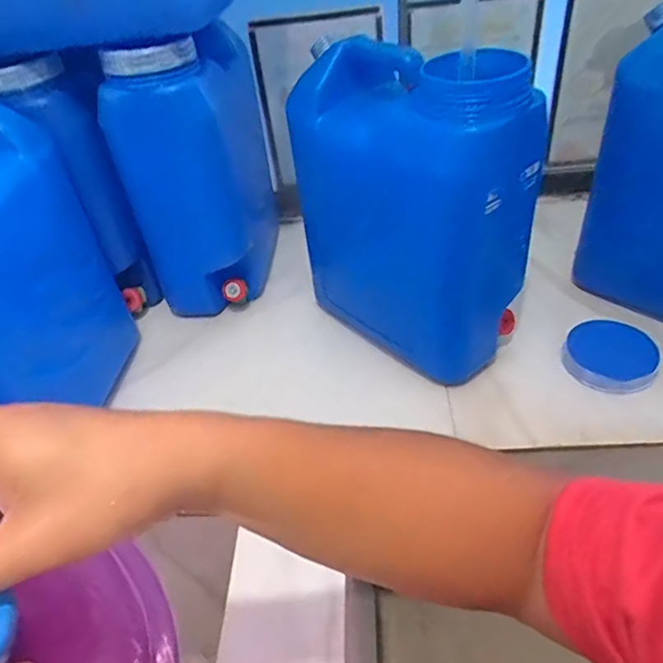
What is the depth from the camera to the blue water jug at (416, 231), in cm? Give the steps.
Edges: (440, 54), (440, 384)
Real span parallel to the image plane ≈ 44.4 cm
Span in the image = 384 − 54 = 330 px
Focal length ≈ 540 px
Distance = focal length × real span ÷ span in the image = 540 × 44.4 ÷ 330 = 72.7 cm
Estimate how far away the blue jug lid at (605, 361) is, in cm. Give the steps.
Edges: (561, 356), (660, 356)
Real span parallel to the image plane ≈ 14.1 cm
Span in the image = 660 − 561 = 99 px
Distance = focal length × real span ÷ span in the image = 540 × 14.1 ÷ 99 = 76.9 cm
